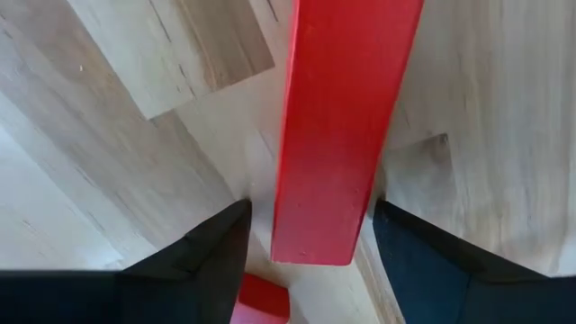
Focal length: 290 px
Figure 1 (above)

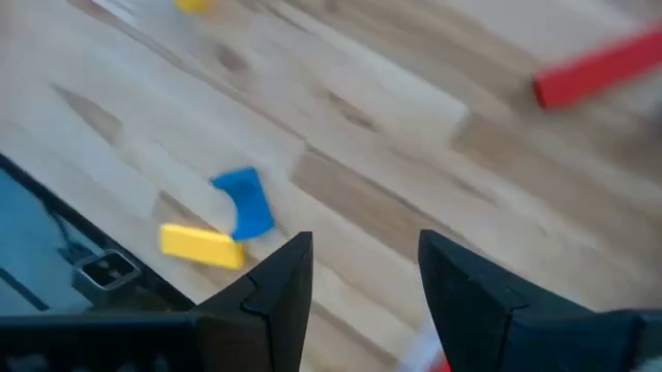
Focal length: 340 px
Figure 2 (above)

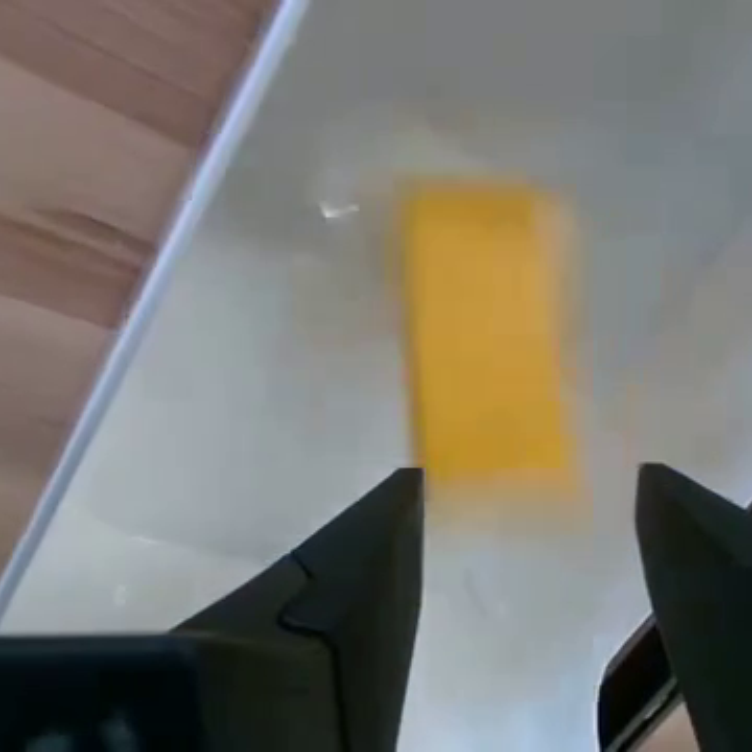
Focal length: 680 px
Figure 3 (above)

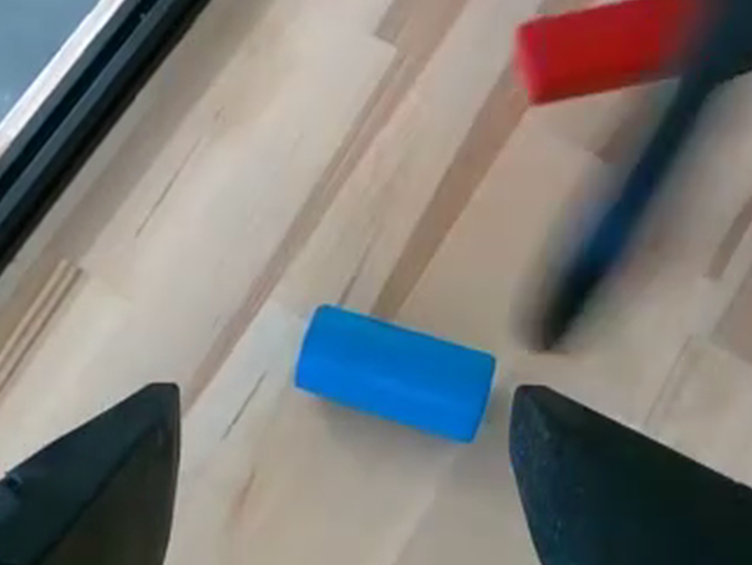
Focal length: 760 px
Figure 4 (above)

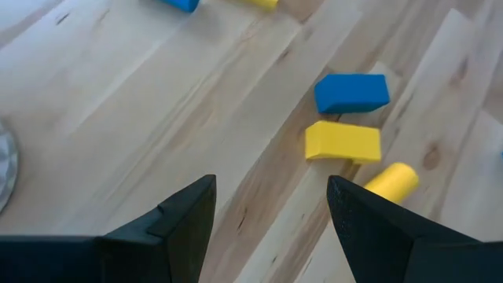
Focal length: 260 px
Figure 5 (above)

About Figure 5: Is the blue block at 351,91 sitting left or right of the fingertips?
Right.
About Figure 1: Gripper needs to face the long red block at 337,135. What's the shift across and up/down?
0.1 in right; 1.4 in up.
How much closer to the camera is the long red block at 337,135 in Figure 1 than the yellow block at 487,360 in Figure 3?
3.2 in.
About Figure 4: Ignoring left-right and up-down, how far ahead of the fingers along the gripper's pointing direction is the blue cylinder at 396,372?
4.9 in.
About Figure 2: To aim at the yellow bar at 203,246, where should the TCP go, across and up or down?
5.7 in left; 4.6 in down.
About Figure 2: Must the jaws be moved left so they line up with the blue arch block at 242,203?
Yep.
